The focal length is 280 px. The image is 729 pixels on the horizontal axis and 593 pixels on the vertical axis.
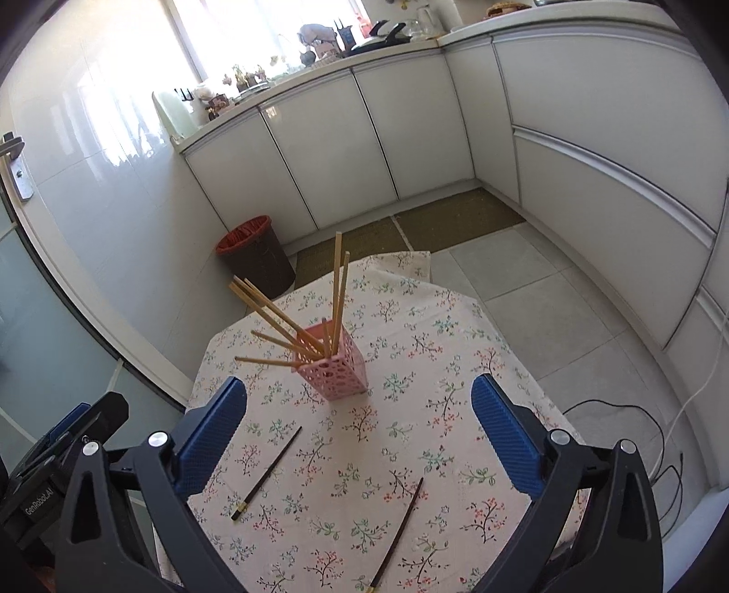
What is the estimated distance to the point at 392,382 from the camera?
407 mm

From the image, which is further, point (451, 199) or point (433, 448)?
point (451, 199)

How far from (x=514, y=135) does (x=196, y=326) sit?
4.059 feet

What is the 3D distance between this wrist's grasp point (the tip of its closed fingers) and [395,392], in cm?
28.6

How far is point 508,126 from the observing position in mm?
714

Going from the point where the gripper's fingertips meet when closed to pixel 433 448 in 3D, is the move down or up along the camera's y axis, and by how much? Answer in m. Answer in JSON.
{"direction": "down", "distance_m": 0.150}

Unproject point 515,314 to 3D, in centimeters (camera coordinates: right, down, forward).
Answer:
(43.6, 3.8, 70.3)

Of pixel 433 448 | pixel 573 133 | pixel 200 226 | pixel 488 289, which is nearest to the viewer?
pixel 433 448

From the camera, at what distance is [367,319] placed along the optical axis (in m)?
0.519

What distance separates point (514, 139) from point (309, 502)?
3.561 feet

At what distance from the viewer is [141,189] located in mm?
667

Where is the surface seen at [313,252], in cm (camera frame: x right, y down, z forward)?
(-22.2, -23.8, 133.1)

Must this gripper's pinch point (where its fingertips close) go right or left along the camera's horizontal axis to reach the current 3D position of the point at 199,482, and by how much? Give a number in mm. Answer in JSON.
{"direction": "left", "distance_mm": 51}

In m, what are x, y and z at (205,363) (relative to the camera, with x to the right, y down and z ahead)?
(-0.371, 0.150, 0.593)

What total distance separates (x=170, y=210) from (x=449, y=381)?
3.377 ft

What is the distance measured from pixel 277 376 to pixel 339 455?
0.670 ft

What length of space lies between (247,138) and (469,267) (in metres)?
1.008

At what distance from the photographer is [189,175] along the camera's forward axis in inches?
38.41

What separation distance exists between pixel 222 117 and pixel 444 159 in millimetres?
983

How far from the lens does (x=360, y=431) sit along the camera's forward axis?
1.202 ft

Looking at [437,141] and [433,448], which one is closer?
[433,448]

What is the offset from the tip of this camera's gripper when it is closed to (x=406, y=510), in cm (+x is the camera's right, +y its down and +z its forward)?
(5.4, 21.2, 13.5)

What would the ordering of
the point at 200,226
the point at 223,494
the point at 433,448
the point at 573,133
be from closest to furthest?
the point at 433,448
the point at 223,494
the point at 573,133
the point at 200,226

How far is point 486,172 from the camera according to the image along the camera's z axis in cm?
105.4

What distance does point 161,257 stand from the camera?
72.7cm

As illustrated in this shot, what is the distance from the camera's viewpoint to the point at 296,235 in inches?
51.34

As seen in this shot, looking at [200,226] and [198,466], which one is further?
[200,226]
